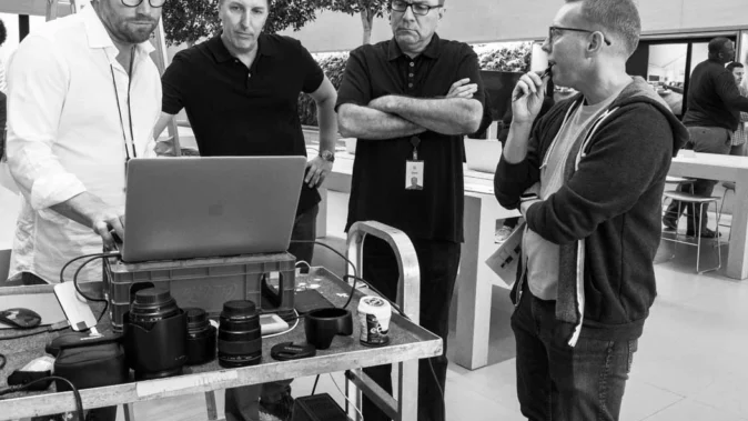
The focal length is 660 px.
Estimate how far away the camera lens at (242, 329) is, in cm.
117.5
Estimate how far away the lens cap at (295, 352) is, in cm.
121.8
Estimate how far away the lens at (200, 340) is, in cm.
117.9
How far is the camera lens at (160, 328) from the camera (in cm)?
109.9
